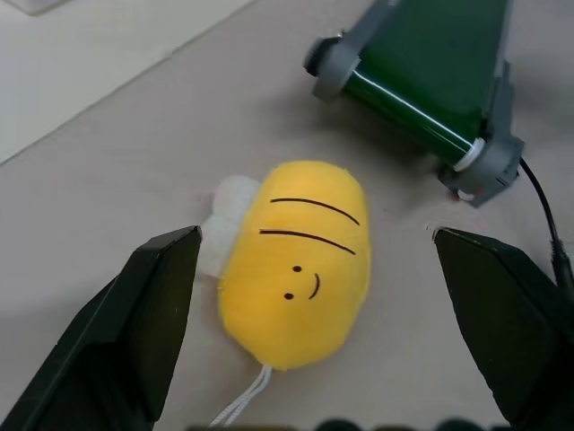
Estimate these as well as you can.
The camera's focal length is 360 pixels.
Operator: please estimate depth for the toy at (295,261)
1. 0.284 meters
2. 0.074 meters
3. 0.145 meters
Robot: 3
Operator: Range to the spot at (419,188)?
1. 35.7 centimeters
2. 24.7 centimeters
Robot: 2
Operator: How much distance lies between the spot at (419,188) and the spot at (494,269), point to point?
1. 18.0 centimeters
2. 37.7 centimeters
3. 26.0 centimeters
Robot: 1
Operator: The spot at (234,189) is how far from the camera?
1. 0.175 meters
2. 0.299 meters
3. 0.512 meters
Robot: 1
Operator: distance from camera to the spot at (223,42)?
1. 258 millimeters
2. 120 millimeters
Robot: 1
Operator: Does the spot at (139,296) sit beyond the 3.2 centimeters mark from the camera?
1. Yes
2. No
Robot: 1
